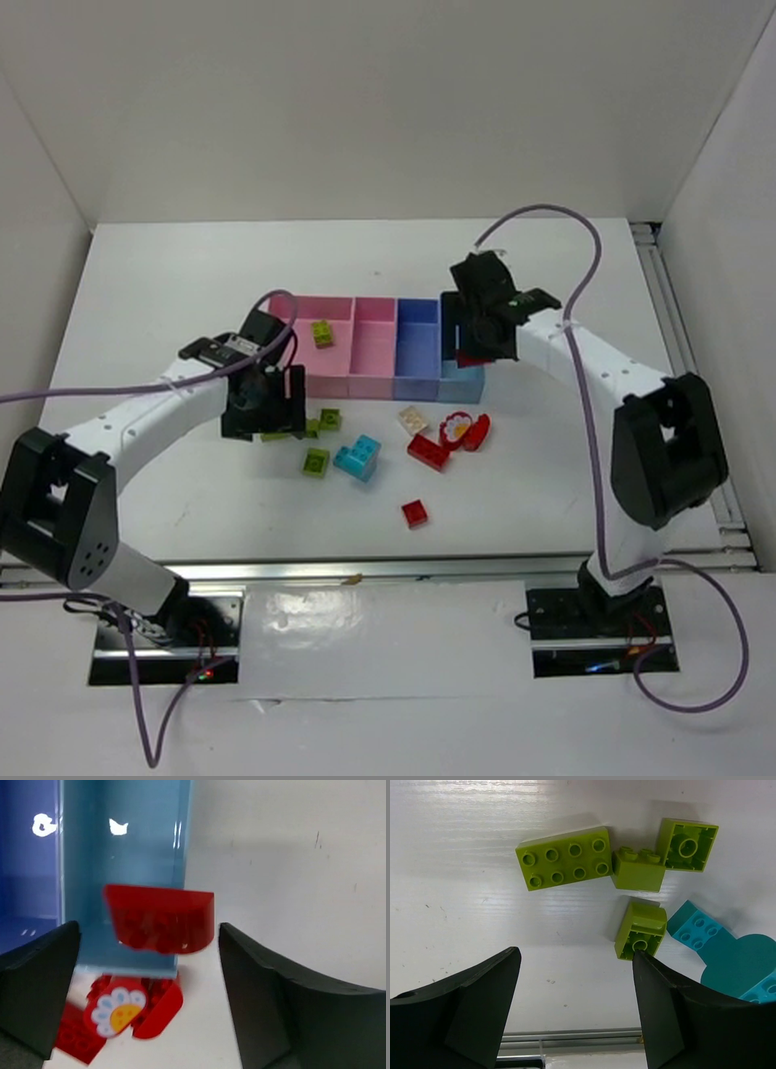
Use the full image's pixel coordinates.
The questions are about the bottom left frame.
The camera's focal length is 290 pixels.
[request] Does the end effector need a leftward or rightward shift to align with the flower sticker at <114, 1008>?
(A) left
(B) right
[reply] A
